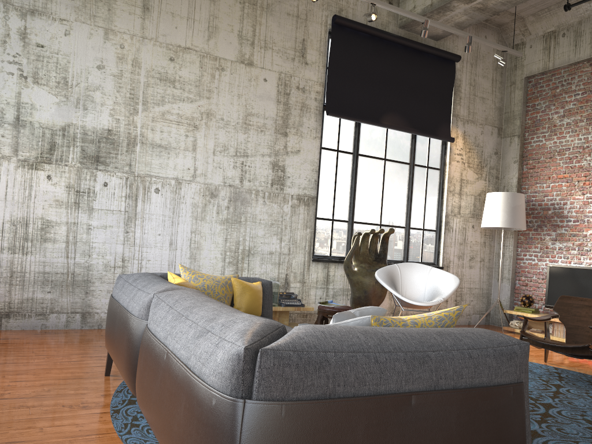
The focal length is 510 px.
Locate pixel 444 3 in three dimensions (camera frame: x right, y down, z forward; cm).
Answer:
(207, -328, 716)

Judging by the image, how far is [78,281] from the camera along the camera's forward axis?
5900 millimetres

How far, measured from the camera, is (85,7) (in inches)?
231

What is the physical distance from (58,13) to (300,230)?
3.96 meters

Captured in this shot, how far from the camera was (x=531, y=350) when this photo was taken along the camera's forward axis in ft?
22.0

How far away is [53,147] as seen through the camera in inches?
226

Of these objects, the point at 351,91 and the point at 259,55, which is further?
the point at 351,91

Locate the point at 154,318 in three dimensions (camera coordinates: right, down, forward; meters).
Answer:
(-0.70, 0.40, 2.55)

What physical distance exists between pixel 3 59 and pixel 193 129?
2159 mm

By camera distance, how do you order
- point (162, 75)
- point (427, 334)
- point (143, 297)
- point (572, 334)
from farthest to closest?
point (162, 75) → point (572, 334) → point (143, 297) → point (427, 334)

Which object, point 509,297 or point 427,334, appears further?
point 509,297

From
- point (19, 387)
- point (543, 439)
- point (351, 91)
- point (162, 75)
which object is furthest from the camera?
point (351, 91)

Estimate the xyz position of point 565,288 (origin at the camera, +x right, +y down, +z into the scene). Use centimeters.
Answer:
(404, 74, 768)

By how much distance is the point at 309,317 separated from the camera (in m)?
7.36

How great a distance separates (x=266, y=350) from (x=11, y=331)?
16.3ft

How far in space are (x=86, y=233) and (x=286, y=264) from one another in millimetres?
2642

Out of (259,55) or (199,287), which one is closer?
(199,287)

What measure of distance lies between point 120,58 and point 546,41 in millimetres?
6822

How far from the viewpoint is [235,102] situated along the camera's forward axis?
676 cm

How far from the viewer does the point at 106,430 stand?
9.61 ft

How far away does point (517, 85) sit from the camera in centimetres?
898

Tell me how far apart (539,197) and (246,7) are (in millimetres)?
5577

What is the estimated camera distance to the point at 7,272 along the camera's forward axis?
219 inches
